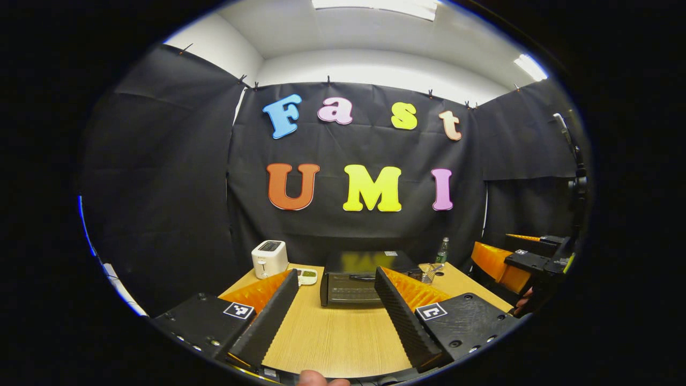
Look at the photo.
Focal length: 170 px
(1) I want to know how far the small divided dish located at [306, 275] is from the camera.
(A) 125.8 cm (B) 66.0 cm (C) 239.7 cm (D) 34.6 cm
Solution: B
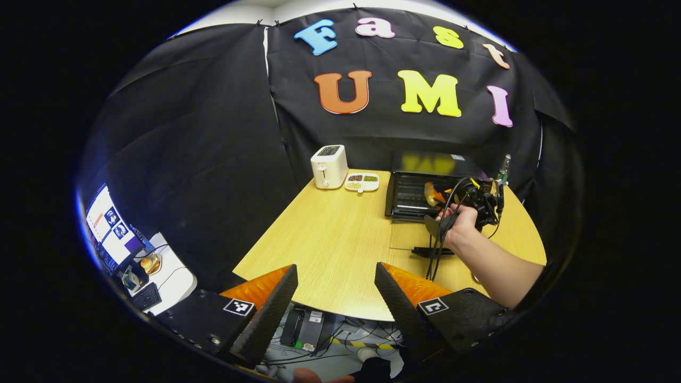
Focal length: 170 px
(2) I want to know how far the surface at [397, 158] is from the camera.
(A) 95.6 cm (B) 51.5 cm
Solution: B
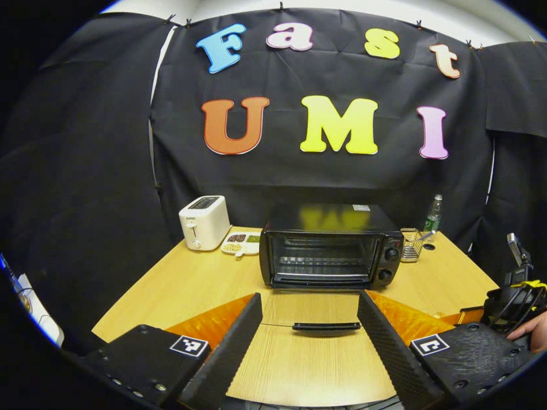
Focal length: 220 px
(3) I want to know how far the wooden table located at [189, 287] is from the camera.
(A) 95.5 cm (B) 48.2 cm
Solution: B
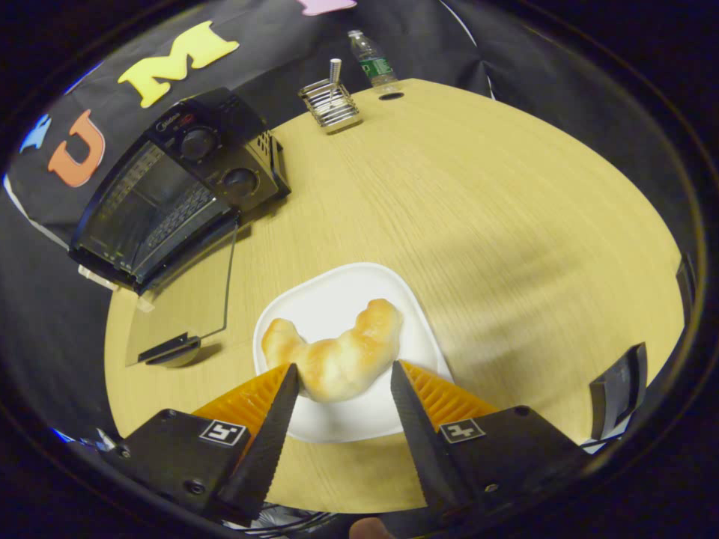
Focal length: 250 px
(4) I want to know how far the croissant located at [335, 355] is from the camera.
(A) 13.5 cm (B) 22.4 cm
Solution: A
